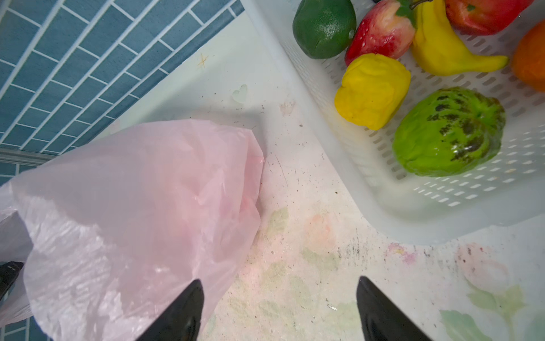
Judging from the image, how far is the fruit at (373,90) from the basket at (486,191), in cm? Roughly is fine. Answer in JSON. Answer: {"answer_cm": 11}
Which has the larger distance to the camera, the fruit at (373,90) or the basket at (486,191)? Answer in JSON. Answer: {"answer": "fruit"}
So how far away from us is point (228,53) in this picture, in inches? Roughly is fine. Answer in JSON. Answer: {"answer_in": 15}
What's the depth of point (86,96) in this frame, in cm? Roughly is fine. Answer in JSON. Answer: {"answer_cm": 48}
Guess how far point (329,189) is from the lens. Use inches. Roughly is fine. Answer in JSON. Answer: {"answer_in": 10}
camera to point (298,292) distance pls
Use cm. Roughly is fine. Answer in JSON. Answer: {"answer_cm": 26}
